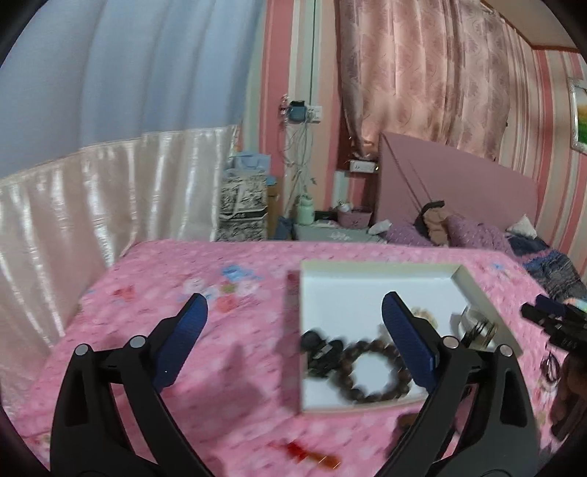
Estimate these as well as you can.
Q: Where along the depth axis is the spot at pixel x=151, y=281, counting from the camera?
A: ~31.5 centimetres
Q: Could you check if the spot at pixel x=226, y=319 is closer to the camera than 10 centimetres?
A: no
Q: Seen from the camera, which is farther off, the spot at pixel x=282, y=170 or the spot at pixel x=248, y=292?
A: the spot at pixel x=282, y=170
Q: What's the z-distance of the spot at pixel x=264, y=393 from the camera?
A: ~19.3 centimetres
